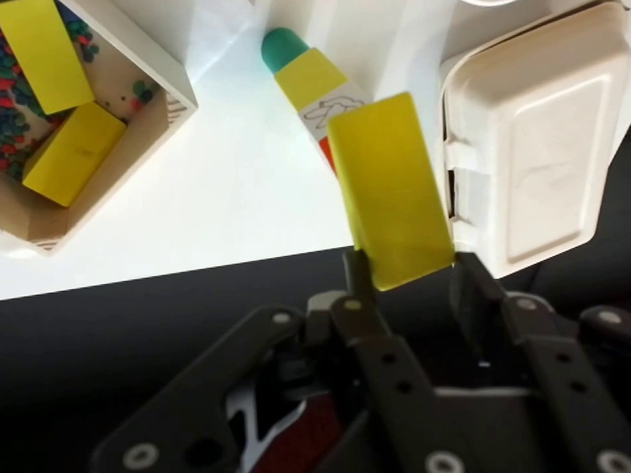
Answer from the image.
Prompt: Actual length of the lowest yellow block at pixel (62, 166), please. Give it in cm. Round it. Tell me briefly.
Response: 7 cm.

Prompt: What's the z-distance of the lowest yellow block at pixel (62, 166) from the camera? Give it in cm. Round it. Tell me briefly.
Response: Estimated at 31 cm.

